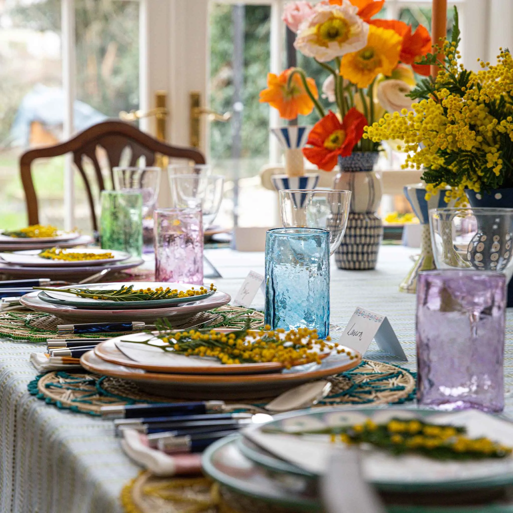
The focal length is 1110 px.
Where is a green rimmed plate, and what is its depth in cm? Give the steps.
Position in the image: (121, 304)
Endpoints: (39, 298), (215, 291)
Size in the image = sqrt((215 - 39)**2 + (298 - 291)**2) = 176 px
Actual size ~ 22.2 cm
Depth = focal length * actual size / size in the image = 1110 * 22.2 / 176 = 140.0 cm
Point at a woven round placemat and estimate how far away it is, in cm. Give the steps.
Position in the image: (126, 391)
Endpoints: (31, 391), (413, 385)
Size in the image = sqrt((413 - 31)**2 + (391 - 385)**2) = 382 px
Actual size ~ 37.6 cm
Depth = focal length * actual size / size in the image = 1110 * 37.6 / 382 = 109.3 cm
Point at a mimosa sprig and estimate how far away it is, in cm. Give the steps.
Position in the image: (246, 346)
Endpoints: (127, 341), (355, 356)
Size in the image = sqrt((355 - 127)**2 + (356 - 341)**2) = 228 px
Actual size ~ 22.6 cm
Depth = focal length * actual size / size in the image = 1110 * 22.6 / 228 = 110.0 cm
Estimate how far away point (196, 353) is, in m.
1.087
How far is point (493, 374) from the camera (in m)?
1.013
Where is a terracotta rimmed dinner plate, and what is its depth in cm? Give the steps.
Position in the image: (221, 381)
Endpoints: (84, 367), (359, 363)
Size in the image = sqrt((359 - 84)**2 + (367 - 363)**2) = 275 px
Actual size ~ 25.9 cm
Depth = focal length * actual size / size in the image = 1110 * 25.9 / 275 = 104.5 cm
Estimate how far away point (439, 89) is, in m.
1.666
